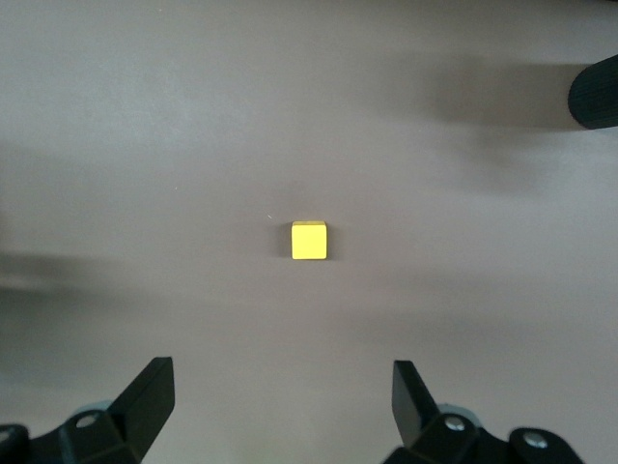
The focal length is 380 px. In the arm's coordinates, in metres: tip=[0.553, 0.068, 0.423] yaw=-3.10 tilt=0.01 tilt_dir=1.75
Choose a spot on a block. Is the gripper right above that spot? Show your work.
Block: pixel (309, 241)
Going straight down, the gripper lands at: (300, 241)
Error right in the picture: about 0.012 m
Error up in the picture: about 0.001 m
Picture right, in the arm's axes = (cos(yaw), sin(yaw)) = (cos(-3.10), sin(-3.10)) = (-0.999, -0.042)
Picture up, in the arm's axes = (-sin(yaw), cos(yaw)) = (0.042, -0.999)
Move = error right * picture right + error up * picture up = 0.012 * (-0.999, -0.042) + 0.001 * (0.042, -0.999) = (-0.012, -0.002) m
New position = tip + move = (0.553, 0.068) + (-0.012, -0.002) = (0.541, 0.066) m
Length of the move = sqrt((-0.012)^2 + (-0.002)^2) = 0.012 m
Lined up (within 0.02 m)? 0.012 < 0.02, so yes
